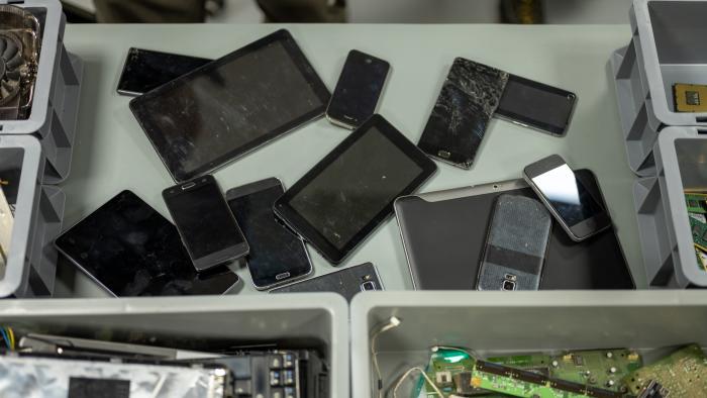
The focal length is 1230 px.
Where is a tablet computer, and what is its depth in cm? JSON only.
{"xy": [464, 238], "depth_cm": 154.8}
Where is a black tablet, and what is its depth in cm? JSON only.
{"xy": [231, 105], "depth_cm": 163.7}
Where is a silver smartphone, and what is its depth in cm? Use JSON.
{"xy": [515, 244], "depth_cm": 153.4}
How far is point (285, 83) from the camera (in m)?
1.65
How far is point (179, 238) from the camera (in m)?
1.56
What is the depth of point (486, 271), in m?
1.52
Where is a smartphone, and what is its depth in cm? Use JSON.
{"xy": [339, 282], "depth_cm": 154.2}
